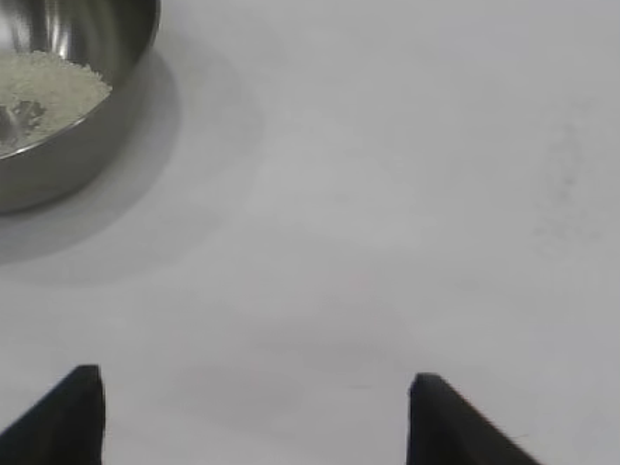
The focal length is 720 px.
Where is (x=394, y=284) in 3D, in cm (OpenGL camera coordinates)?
(3.9, -2.4, -34.2)

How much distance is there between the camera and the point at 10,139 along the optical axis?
0.382 m

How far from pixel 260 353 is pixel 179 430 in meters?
0.048

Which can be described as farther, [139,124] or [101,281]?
[139,124]

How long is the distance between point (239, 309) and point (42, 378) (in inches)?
3.59

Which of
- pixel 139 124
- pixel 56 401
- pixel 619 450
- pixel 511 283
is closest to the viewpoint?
pixel 56 401

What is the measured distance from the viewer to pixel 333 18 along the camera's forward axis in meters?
0.446

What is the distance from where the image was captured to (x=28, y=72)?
16.07 inches

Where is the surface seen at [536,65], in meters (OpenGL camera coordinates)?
(0.130, 0.096, -0.428)

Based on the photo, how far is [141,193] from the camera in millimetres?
367

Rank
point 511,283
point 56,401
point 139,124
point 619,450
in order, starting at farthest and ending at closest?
point 139,124, point 511,283, point 619,450, point 56,401

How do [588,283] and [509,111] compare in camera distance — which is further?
[509,111]

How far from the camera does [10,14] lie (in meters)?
0.412

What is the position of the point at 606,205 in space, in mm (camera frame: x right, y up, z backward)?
(147, 13, -372)

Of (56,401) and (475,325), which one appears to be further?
(475,325)

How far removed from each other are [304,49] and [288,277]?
0.158m

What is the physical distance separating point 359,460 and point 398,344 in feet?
0.180

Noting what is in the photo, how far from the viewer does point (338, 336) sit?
1.067 ft

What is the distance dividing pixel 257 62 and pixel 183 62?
44mm

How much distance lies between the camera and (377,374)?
0.316 m

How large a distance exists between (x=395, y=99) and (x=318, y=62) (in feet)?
0.170

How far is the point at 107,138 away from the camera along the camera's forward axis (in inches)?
13.26

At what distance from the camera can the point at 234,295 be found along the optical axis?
0.335m
